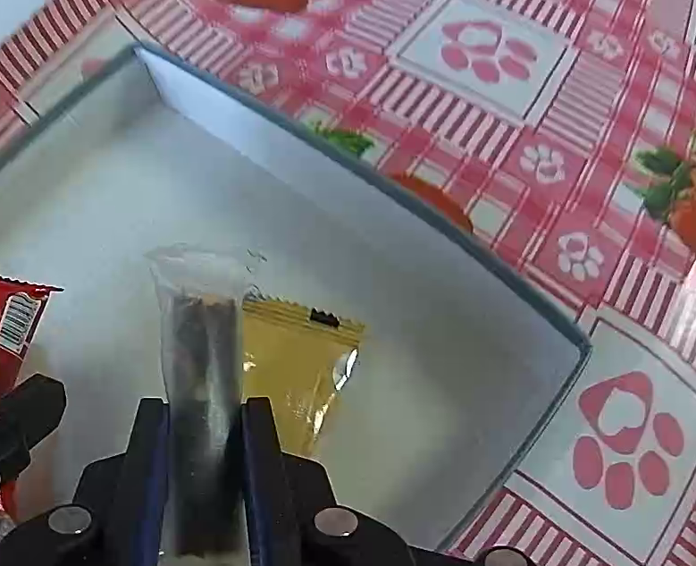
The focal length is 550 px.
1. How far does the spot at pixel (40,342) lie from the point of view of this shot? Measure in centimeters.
I'd say 18 centimeters.
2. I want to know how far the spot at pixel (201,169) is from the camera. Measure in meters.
Its depth is about 0.21 meters.
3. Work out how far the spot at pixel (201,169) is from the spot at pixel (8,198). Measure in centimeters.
Approximately 8 centimeters.
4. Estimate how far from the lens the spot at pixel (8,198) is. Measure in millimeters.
Close to 191 millimeters.
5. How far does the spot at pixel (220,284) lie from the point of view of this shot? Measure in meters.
Close to 0.13 meters.
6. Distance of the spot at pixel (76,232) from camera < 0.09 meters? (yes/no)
no
